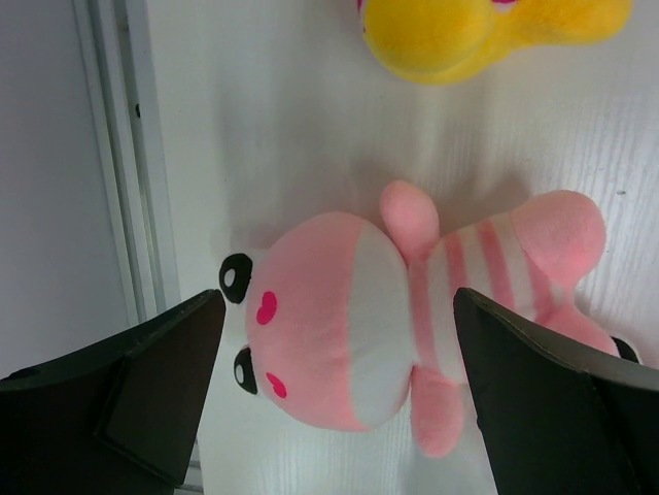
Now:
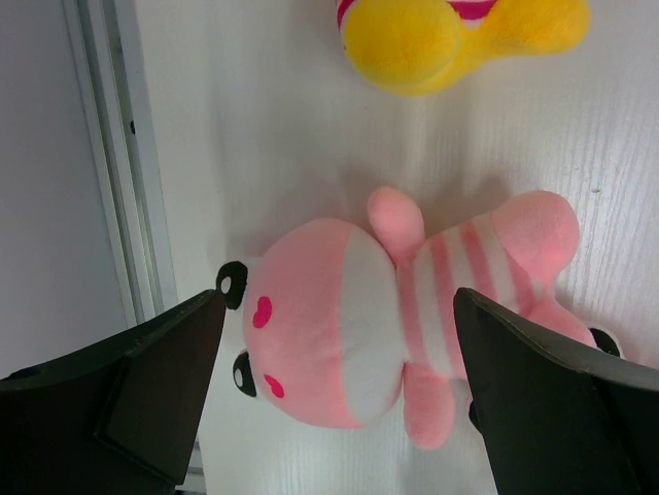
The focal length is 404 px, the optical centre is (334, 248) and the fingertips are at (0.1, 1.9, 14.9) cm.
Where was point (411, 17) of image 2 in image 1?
out of view
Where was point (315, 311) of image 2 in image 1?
[322, 309]
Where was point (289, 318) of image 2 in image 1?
[294, 315]
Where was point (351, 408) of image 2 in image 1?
[356, 411]
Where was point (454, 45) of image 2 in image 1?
[484, 30]
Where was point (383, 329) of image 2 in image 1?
[392, 330]
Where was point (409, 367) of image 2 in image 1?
[418, 371]
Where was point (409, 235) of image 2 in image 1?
[423, 233]
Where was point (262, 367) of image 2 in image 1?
[264, 365]
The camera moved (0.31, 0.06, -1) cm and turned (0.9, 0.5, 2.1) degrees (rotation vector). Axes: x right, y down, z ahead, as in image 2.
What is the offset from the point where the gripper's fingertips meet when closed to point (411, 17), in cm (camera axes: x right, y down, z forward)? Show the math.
Match in image 1: out of view, so can't triangulate
Depth: about 14.2 cm
Right of the camera = (x - centre x) * depth / focal length = (411 - 334) * 14.2 / 404 = 2.7 cm
Down from the camera = (y - centre y) * depth / focal length = (17 - 248) * 14.2 / 404 = -8.1 cm
From the fingertips = (right, down, depth) - fingertips = (2.7, -8.1, 14.2) - (0.1, 1.9, 14.9) = (2.6, -10.0, -0.7) cm
Between the fingers? no
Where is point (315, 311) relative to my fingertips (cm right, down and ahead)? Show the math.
Match in image 1: (322, 309)
Lens distortion: small
With the camera's turn undone = (322, 309) rotated by (-0.9, -0.5, -2.1) degrees = (321, 316)
Disparity in x = 321 - 315 = 6 px, too small to triangulate
Depth: about 19.1 cm
Right of the camera = (x - centre x) * depth / focal length = (315 - 334) * 19.1 / 404 = -0.9 cm
Down from the camera = (y - centre y) * depth / focal length = (311 - 248) * 19.1 / 404 = 3.0 cm
From the fingertips = (right, down, depth) - fingertips = (-0.9, 3.0, 19.1) - (0.1, 1.9, 14.9) = (-1.0, 1.1, 4.2) cm
Between the fingers? no
